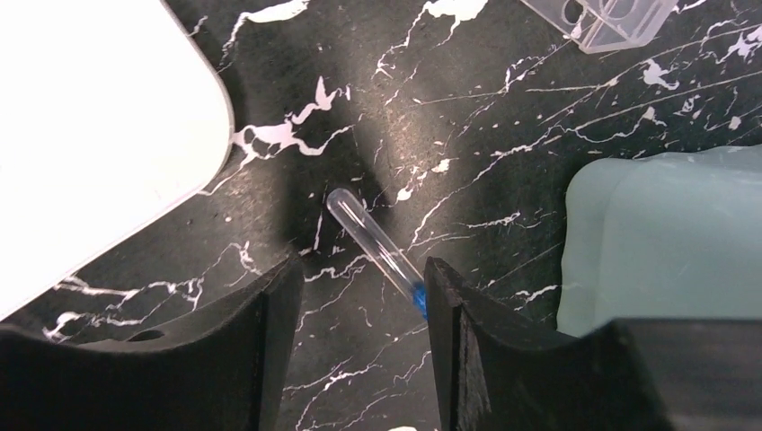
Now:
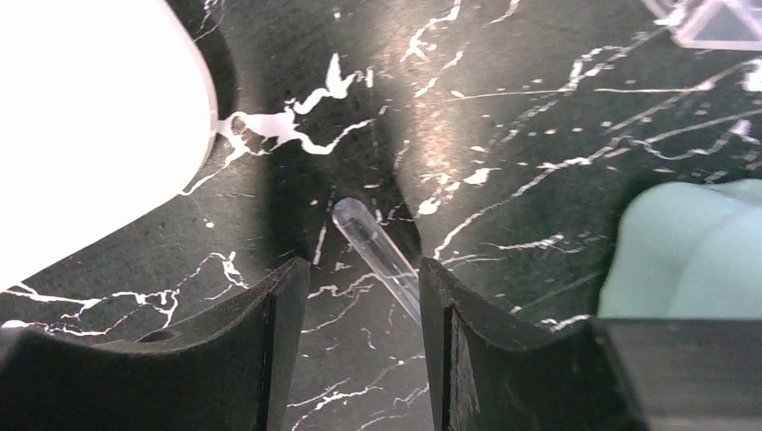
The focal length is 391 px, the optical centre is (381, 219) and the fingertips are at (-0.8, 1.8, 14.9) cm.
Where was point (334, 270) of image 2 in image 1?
[331, 254]
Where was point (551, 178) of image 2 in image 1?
[502, 163]
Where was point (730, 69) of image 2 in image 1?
[630, 68]
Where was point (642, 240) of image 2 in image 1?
[587, 212]
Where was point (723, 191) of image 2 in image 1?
[645, 163]
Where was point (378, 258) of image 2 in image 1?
[368, 241]
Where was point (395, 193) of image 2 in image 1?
[376, 183]
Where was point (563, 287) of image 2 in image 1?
[529, 260]
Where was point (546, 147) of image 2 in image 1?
[494, 138]
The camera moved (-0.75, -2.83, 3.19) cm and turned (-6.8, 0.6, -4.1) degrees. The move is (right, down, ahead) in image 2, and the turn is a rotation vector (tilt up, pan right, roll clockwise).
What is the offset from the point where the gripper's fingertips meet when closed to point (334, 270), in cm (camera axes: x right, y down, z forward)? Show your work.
In image 1: (331, 254)
Lens distortion: small
With the camera's turn undone = (331, 254) rotated by (6.8, -0.6, 4.1) degrees = (326, 204)
Parallax in y = 204 - 270 = -66 px
Pixels from centre = 204 - 219 = -15 px
Depth = (focal length · move down - pixels from centre · move ahead) / parallax = (391 · (-2.83) - (-15) · 3.19) / (-66) = (-1106.53 - (-47.85)) / (-66) = -1058.68 / (-66) = 16.0 cm
Right of the camera = (x - centre x) · depth / focal length = (334 - 381) · 16.0 / 391 = -1.9 cm
Down from the camera = (y - centre y) · depth / focal length = (270 - 219) · 16.0 / 391 = 2.1 cm
Offset = (right, down, depth) - fingertips = (-1.9, 2.1, 16.0) - (-0.8, 1.8, 14.9) = (-1.1, 0.3, 1.1) cm
Between the fingers? maybe
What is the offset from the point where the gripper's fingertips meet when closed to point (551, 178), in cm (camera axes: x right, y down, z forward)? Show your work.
In image 1: (502, 163)
Lens distortion: small
With the camera's turn undone = (502, 163) rotated by (6.8, -0.6, 4.1) degrees = (506, 124)
Parallax in y = 124 - 178 = -54 px
Pixels from centre = 124 - 219 = -95 px
Depth = (focal length · move down - pixels from centre · move ahead) / parallax = (391 · (-2.83) - (-95) · 3.19) / (-54) = (-1106.53 - (-303.05)) / (-54) = -803.48 / (-54) = 14.9 cm
Right of the camera = (x - centre x) · depth / focal length = (551 - 381) · 14.9 / 391 = 6.5 cm
Down from the camera = (y - centre y) · depth / focal length = (178 - 219) · 14.9 / 391 = -1.6 cm
Offset = (right, down, depth) - fingertips = (6.5, -1.6, 14.9) - (-0.8, 1.8, 14.9) = (7.3, -3.4, 0.0) cm
Between the fingers? no
